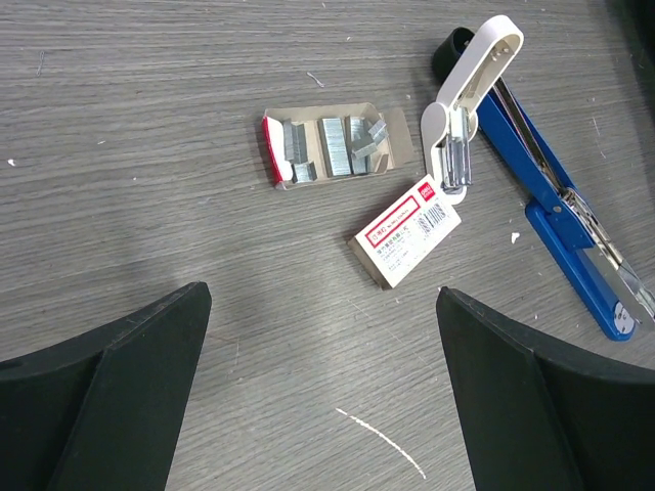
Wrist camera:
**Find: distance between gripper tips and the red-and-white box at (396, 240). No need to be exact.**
0.10 m

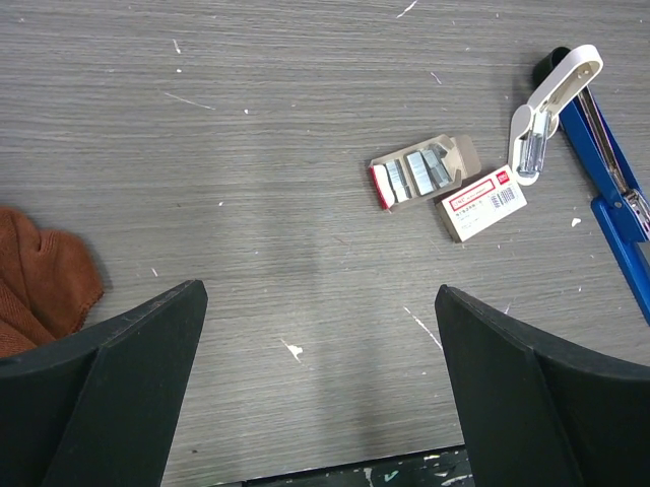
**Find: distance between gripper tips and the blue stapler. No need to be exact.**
0.33 m

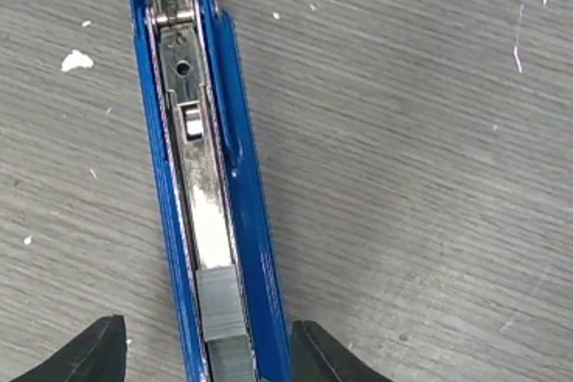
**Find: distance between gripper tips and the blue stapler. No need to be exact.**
0.05 m

